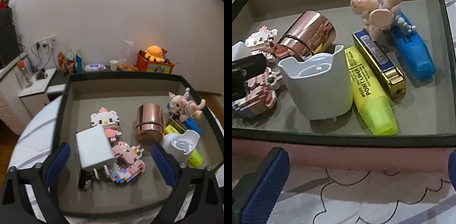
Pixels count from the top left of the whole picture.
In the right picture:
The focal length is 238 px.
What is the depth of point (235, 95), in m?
0.14
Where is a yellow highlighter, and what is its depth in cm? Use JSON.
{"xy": [371, 95], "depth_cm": 19.3}
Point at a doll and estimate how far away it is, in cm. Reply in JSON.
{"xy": [379, 7], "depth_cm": 19.1}
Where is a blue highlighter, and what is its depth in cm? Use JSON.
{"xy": [415, 53], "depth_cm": 20.9}
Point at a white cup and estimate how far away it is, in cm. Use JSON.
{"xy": [319, 84], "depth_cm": 17.6}
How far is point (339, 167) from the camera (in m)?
0.18
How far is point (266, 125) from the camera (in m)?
0.22
